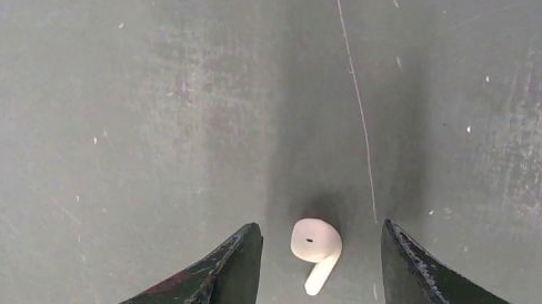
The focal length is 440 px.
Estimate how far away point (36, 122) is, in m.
0.17
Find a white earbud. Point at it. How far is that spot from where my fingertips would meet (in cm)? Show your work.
Where the fingertips would meet: at (321, 233), depth ~ 14.9 cm
White earbud: at (315, 242), depth ~ 15.3 cm
Ahead = object depth - fingertip depth = 15.3 - 14.9 = 0.4 cm
Right of the fingertips ~ -0.2 cm
Down from the fingertips ~ 0.4 cm
Total distance = sqrt(ahead**2 + right**2 + down**2) = sqrt(0.4**2 + (-0.2)**2 + 0.4**2) = 0.6 cm
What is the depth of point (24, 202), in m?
0.18
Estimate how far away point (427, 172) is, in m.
0.15
